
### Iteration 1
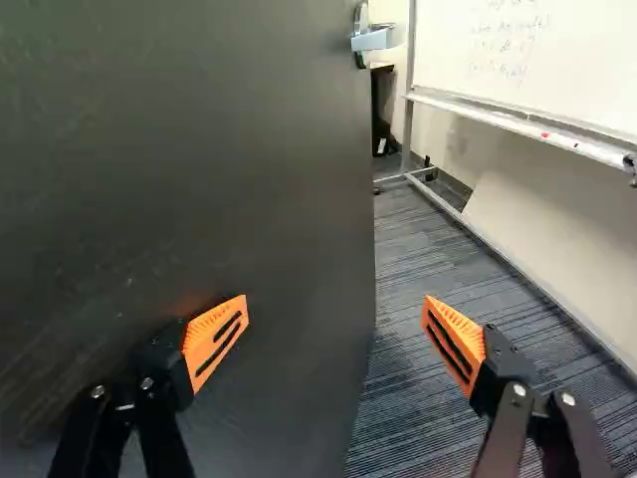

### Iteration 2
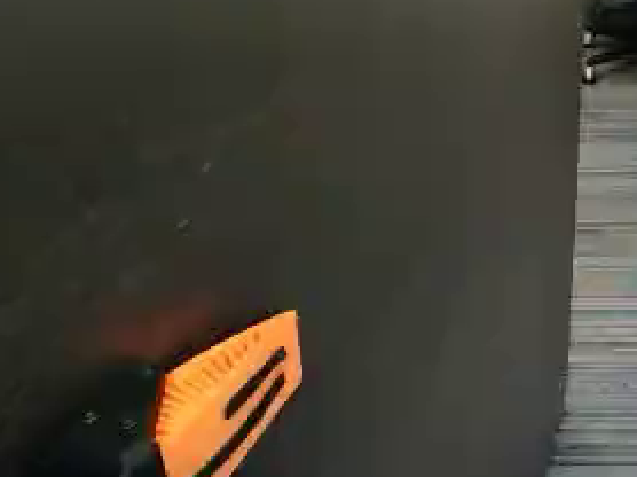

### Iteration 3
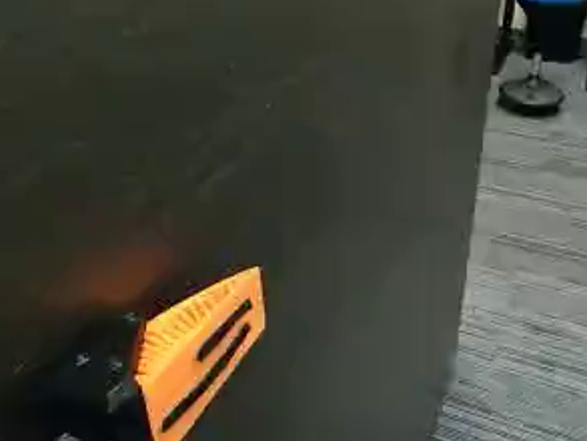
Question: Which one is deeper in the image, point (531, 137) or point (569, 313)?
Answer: point (531, 137)

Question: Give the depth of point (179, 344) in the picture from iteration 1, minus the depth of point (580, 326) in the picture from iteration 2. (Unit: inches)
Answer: -40.5

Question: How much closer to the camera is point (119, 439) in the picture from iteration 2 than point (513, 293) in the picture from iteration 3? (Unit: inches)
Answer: 43.2

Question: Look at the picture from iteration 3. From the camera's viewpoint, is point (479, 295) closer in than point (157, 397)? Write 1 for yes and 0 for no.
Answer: 0

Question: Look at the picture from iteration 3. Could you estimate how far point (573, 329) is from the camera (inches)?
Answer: 44.0

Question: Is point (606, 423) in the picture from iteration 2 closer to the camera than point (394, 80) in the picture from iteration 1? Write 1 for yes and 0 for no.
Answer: 1

